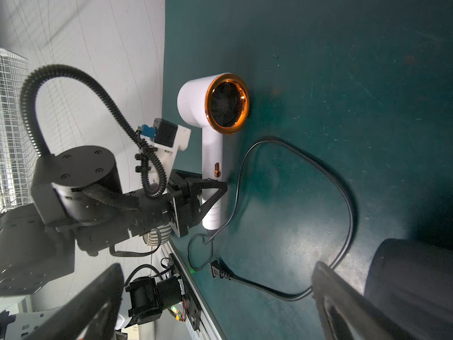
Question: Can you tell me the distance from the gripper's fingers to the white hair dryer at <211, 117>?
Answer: 0.183 meters.

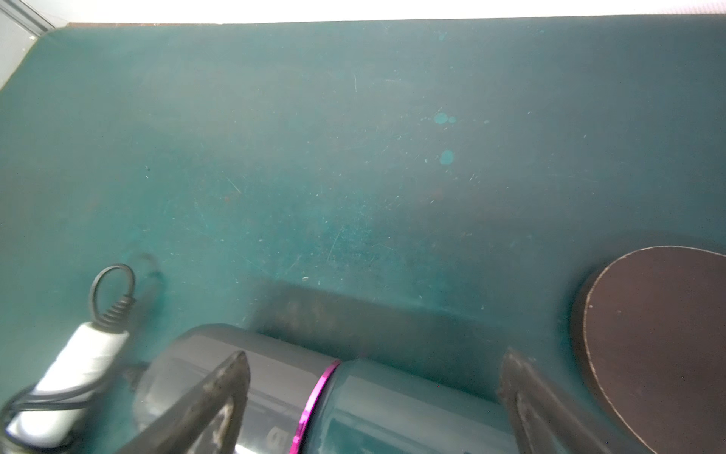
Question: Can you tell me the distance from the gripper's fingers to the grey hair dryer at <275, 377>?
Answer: 0.086 meters.

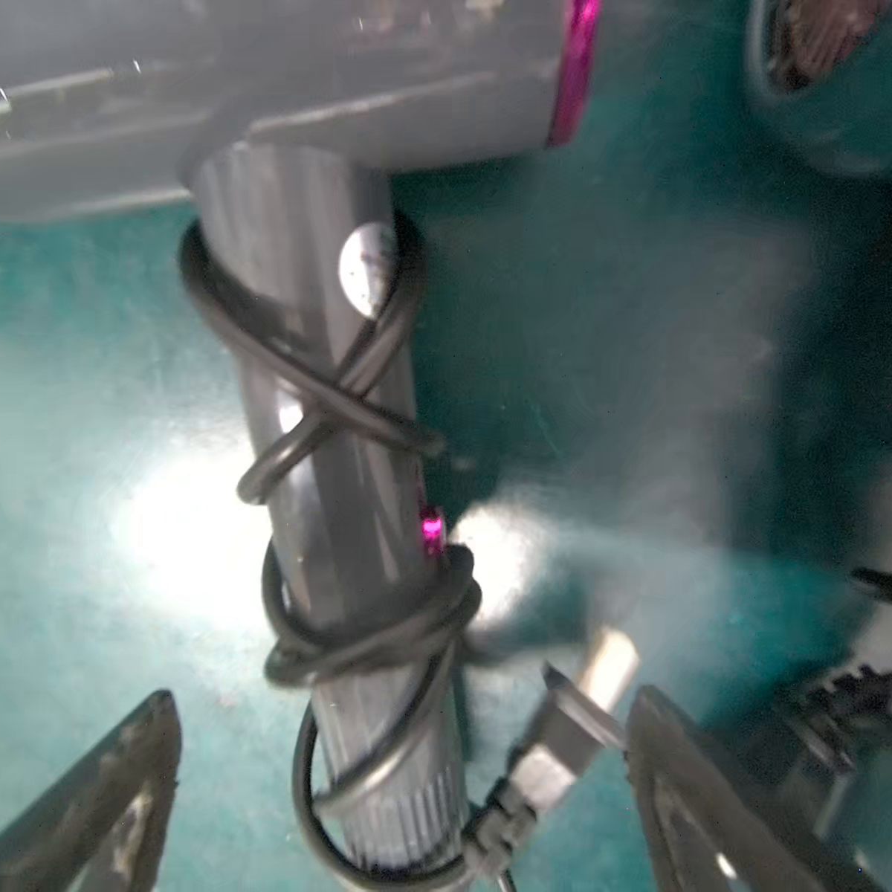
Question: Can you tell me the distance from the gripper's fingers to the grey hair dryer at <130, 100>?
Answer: 0.105 meters.

